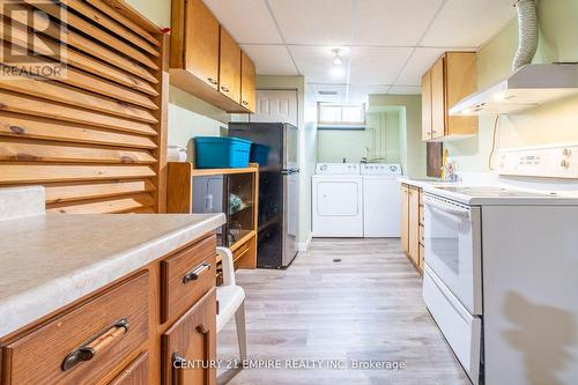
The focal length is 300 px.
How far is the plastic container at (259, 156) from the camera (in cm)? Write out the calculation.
Edge pixels: (260, 143), (260, 166)
Real size ≈ 22.8 cm
Size in the image = 166 - 143 = 23 px
Depth = focal length · real size / size in the image = 300 · 22.8 / 23 = 297.4 cm
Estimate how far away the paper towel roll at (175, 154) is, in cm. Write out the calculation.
Edge pixels: (166, 153), (186, 153)
Real size ≈ 11.3 cm
Size in the image = 186 - 166 = 20 px
Depth = focal length · real size / size in the image = 300 · 11.3 / 20 = 169.5 cm
